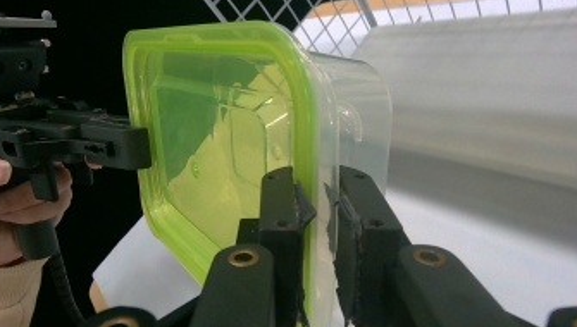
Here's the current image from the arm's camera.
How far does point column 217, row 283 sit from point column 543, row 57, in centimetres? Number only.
33.0
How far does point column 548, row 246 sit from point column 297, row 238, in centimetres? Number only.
21.6
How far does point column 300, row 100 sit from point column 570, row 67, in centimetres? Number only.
27.7
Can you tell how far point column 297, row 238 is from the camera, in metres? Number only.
0.073
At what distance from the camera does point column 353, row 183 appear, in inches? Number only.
3.7
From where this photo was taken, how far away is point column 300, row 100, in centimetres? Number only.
9.2
